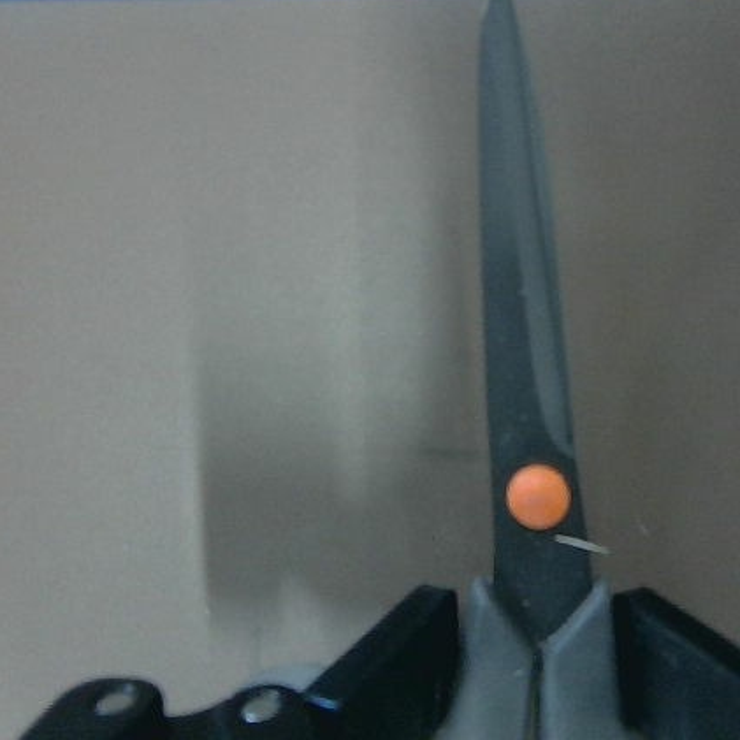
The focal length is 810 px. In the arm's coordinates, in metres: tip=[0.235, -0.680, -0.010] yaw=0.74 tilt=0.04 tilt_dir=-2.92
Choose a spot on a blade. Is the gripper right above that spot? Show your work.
Blade: at (544, 580)
Where the gripper would land: (528, 612)
Error right in the image ≈ 0.002 m
Error up in the image ≈ 0.018 m
Image right, in the arm's axes = (cos(yaw), sin(yaw)) = (cos(0.74), sin(0.74)) = (0.738, 0.674)
Image up, in the arm's axes = (-sin(yaw), cos(yaw)) = (-0.674, 0.738)
Move = error right · image right + error up · image up = 0.002 · (0.738, 0.674) + 0.018 · (-0.674, 0.738) = (-0.011, 0.015) m
Target = tip + move = (0.235, -0.680) + (-0.011, 0.015) = (0.224, -0.665) m
Length of the move = √((-0.011)² + 0.015²) = 0.019 m
Lined up (within 0.02 m)? 0.019 < 0.02, so yes
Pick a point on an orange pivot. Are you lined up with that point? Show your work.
Orange pivot: at (536, 489)
Where the gripper would land: (528, 612)
Error right in the image ≈ 0.001 m
Error up in the image ≈ 0.033 m
Image right, in the arm's axes = (cos(yaw), sin(yaw)) = (cos(0.74), sin(0.74)) = (0.738, 0.674)
Image up, in the arm's axes = (-sin(yaw), cos(yaw)) = (-0.674, 0.738)
Move = error right · image right + error up · image up = 0.001 · (0.738, 0.674) + 0.033 · (-0.674, 0.738) = (-0.022, 0.025) m
Target = tip + move = (0.235, -0.680) + (-0.022, 0.025) = (0.213, -0.655) m
Length of the move = √((-0.022)² + 0.025²) = 0.033 m
Lined up (within 0.02 m)? 0.033 ≥ 0.02, so no
